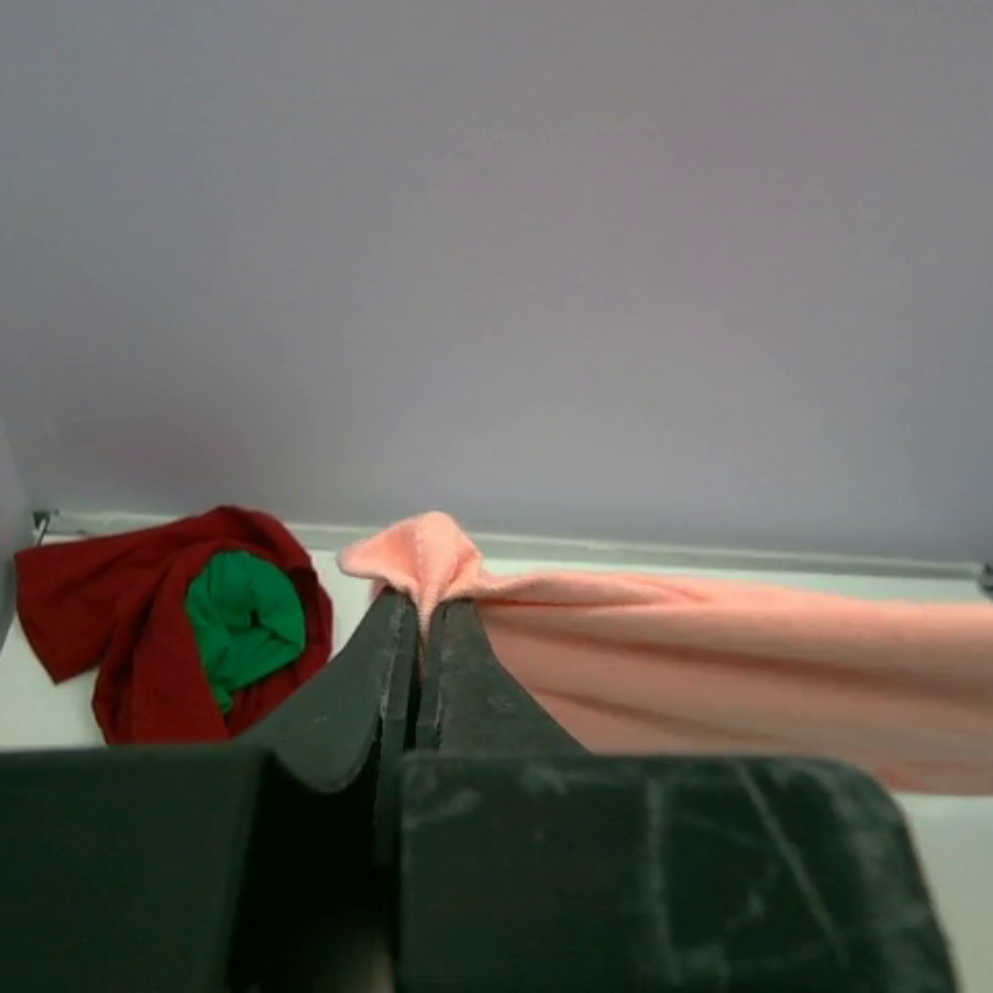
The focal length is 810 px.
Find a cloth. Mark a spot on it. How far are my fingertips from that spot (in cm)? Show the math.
Where the fingertips would meet: pixel (433, 596), depth ≈ 14.9 cm
Cloth: pixel (102, 598), depth ≈ 76.3 cm
Forward = object depth − fingertip depth = 76.3 − 14.9 = 61.4 cm
Right of the fingertips ≈ -33.7 cm
Down from the fingertips ≈ 6.9 cm
Total distance = √(forward² + right² + down²) = √(61.4² + (-33.7)² + 6.9²) = 70.4 cm
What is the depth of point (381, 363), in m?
0.76
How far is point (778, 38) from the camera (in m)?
0.58
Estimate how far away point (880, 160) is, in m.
0.65
